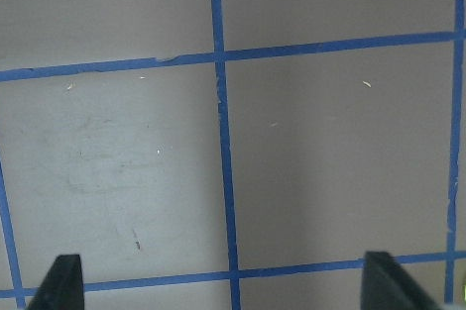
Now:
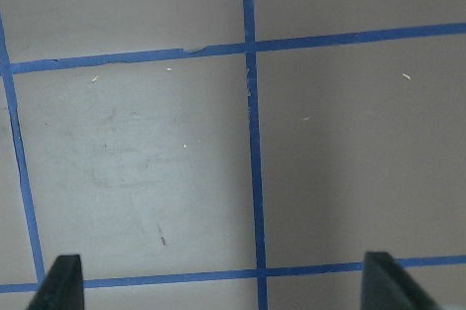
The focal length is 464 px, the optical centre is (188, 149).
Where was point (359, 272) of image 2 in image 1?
[328, 273]
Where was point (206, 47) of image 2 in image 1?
[178, 56]
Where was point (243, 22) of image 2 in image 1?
[212, 32]
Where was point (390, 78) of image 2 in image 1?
[351, 86]
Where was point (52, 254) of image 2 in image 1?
[28, 260]
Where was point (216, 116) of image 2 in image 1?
[188, 123]
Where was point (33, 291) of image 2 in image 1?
[9, 298]
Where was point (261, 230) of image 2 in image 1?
[233, 233]
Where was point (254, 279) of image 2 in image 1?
[227, 281]
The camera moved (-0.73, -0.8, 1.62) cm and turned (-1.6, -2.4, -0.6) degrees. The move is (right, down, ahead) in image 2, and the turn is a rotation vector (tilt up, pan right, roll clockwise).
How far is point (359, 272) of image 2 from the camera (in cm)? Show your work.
In image 1: (328, 273)
Lens distortion: small
Corrected for the turn = (328, 273) rotated by (1.6, 2.4, 0.6) degrees = (347, 262)
Shift in x = 347 - 359 = -12 px
Pixels from centre = 347 - 188 = 159 px
Depth = (focal length * move right - pixels from centre * move ahead) / shift = (464 * (-0.73) - 159 * 1.62) / (-12) = (-338.72 - 257.58) / (-12) = -596.3 / (-12) = 49.7 cm
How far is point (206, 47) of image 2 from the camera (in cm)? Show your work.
In image 1: (178, 56)
Lens distortion: small
Corrected for the turn = (178, 56) rotated by (1.6, 2.4, 0.6) degrees = (198, 42)
Shift in x = 198 - 206 = -8 px, too small to triangulate
Depth by eye ~ 44.2 cm
